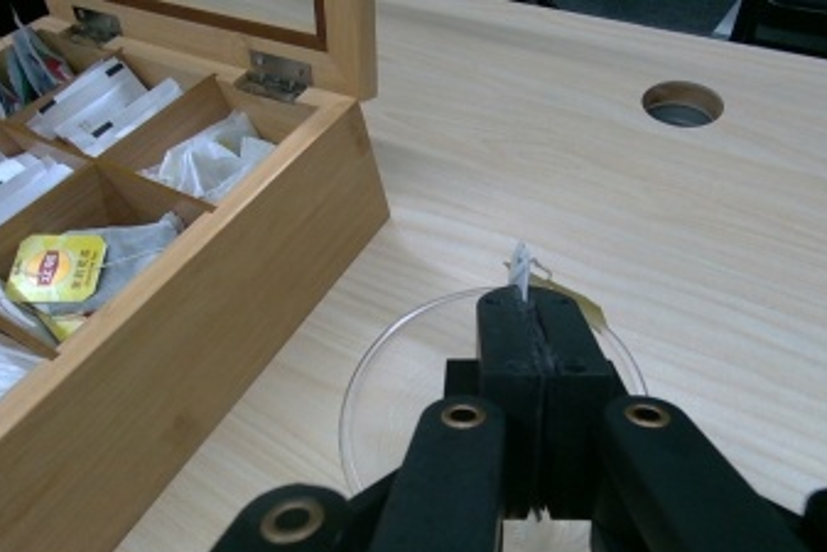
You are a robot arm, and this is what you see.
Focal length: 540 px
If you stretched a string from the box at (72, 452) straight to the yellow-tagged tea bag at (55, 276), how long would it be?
That's roughly 7.3 cm.
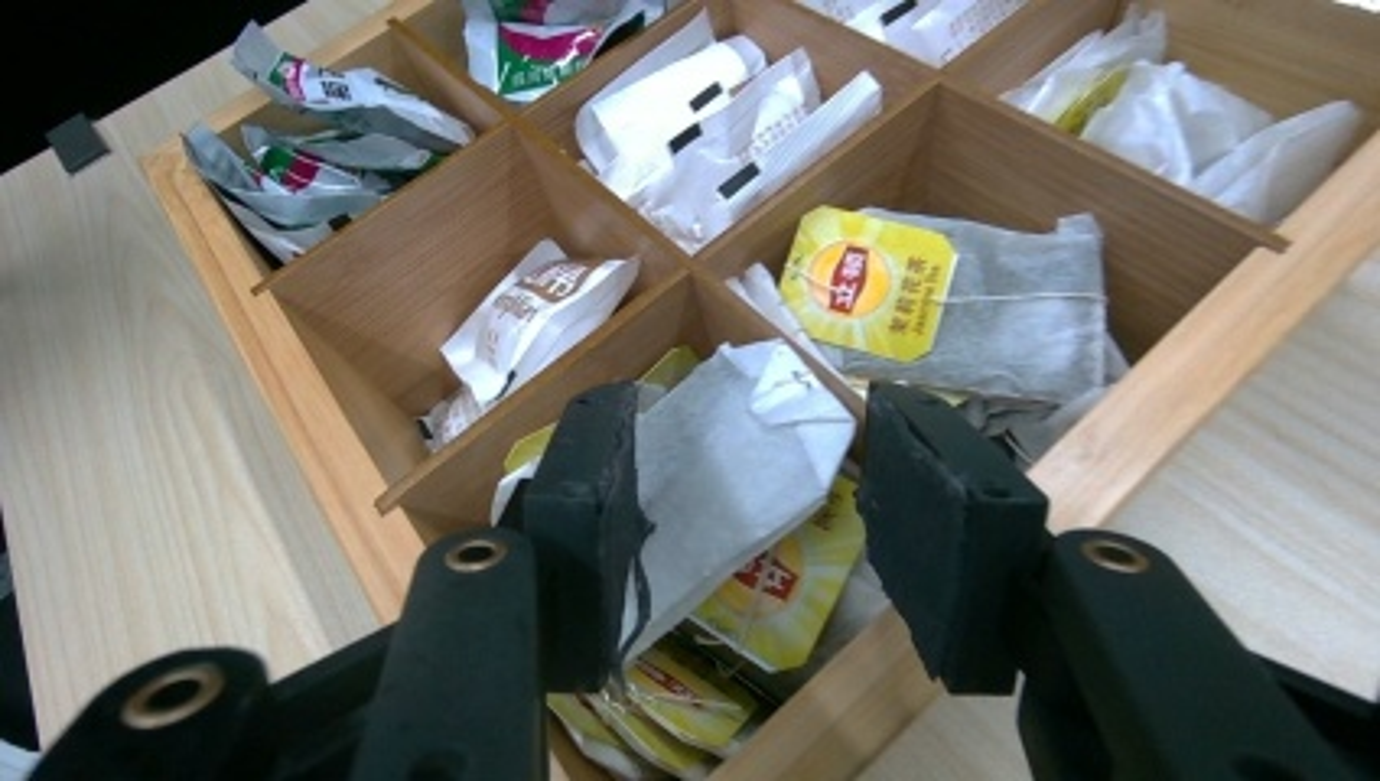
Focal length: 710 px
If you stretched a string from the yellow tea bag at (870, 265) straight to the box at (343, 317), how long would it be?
That's roughly 12.4 cm.
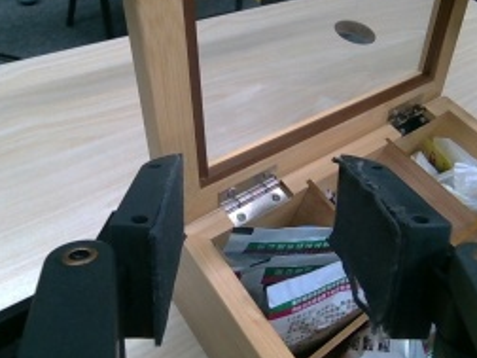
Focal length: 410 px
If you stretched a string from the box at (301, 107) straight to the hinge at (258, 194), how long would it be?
That's roughly 5.6 cm.
